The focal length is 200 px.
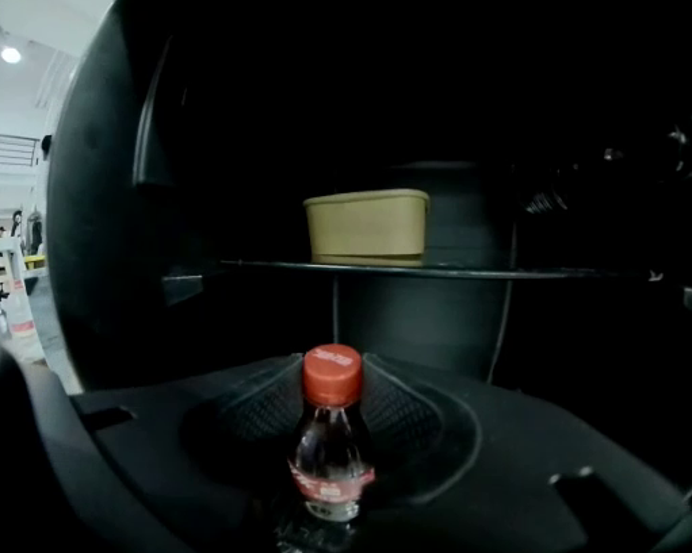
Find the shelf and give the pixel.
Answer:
(465,272)

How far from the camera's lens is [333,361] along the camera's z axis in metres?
0.10

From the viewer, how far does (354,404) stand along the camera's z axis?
95 millimetres

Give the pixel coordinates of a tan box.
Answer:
(366, 225)

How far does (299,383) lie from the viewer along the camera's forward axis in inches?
3.88

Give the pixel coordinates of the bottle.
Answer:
(332, 433)

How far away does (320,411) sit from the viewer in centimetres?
9.1

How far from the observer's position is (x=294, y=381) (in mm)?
93

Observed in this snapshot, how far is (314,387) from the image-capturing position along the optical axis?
93mm

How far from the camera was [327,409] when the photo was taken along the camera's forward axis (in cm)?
9.2
